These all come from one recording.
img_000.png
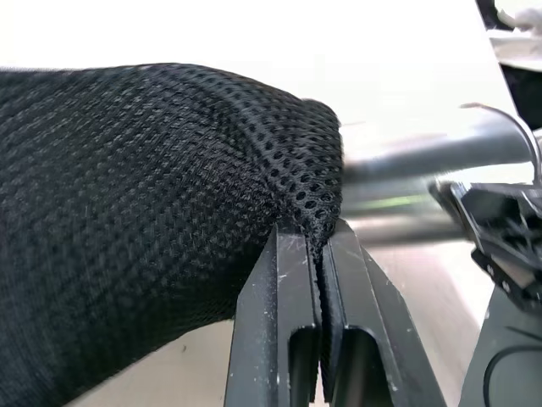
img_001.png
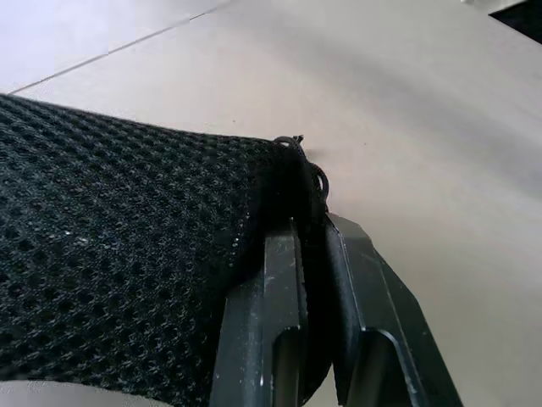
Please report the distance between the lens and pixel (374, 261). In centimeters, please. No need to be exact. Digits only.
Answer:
7
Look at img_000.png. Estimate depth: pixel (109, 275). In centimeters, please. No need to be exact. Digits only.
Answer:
8
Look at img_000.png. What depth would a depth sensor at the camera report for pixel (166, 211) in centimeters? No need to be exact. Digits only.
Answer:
8
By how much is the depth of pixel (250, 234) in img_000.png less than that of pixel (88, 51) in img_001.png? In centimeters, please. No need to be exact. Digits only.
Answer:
10
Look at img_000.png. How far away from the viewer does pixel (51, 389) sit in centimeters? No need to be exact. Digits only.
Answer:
8
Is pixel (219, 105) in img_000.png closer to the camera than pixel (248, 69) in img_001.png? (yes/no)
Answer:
yes
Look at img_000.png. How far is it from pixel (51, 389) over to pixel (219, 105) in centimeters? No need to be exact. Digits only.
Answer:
8
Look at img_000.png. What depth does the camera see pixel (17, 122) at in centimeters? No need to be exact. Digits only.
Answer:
8
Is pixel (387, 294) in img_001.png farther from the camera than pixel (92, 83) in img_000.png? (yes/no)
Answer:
no
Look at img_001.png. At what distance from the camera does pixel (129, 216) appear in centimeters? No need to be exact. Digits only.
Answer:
7
